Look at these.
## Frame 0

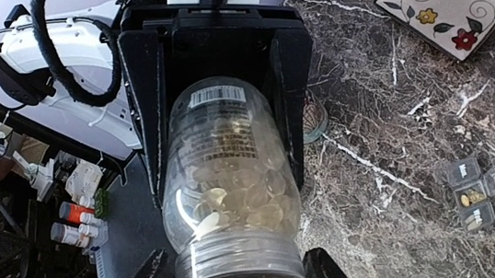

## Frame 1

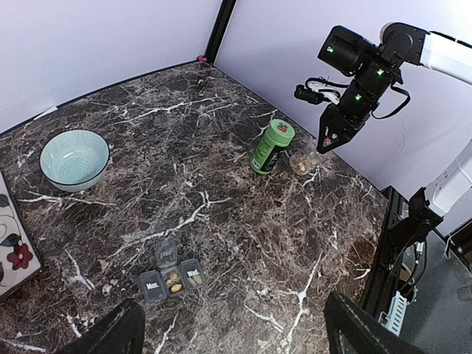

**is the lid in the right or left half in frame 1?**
left

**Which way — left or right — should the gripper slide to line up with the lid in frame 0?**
right

